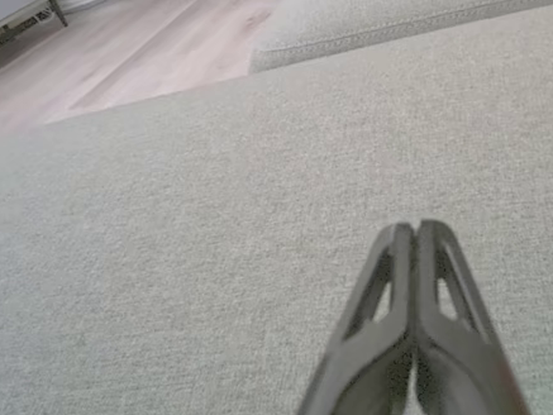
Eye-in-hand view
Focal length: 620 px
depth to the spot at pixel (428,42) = 420 mm
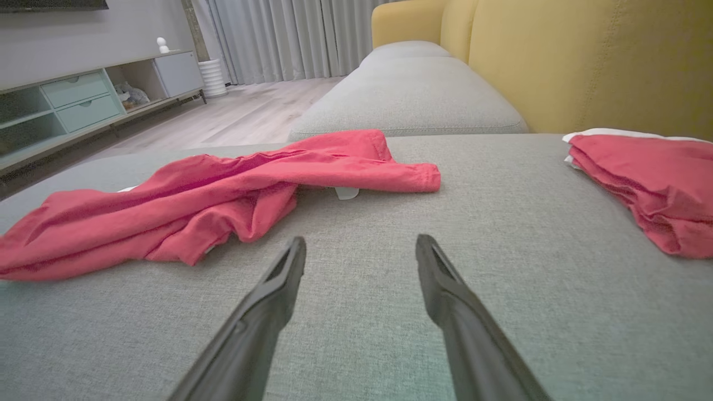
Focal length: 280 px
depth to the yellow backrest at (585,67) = 468 mm
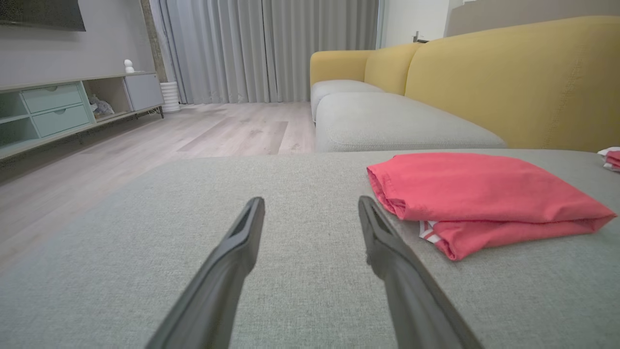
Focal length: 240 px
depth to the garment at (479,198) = 243 mm
